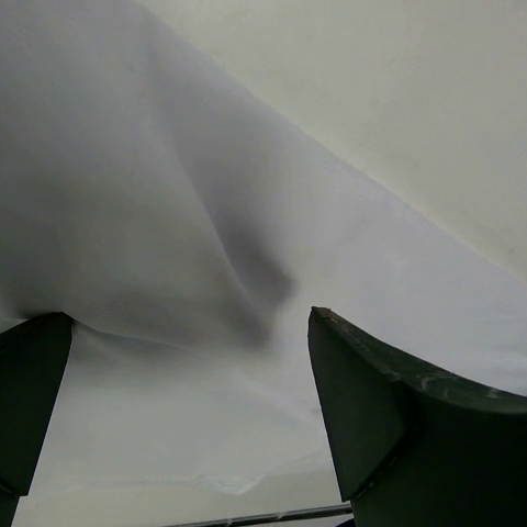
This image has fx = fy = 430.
* **the white cloth @ (139, 200) distance (gripper tips) (centimetres):** 4.4
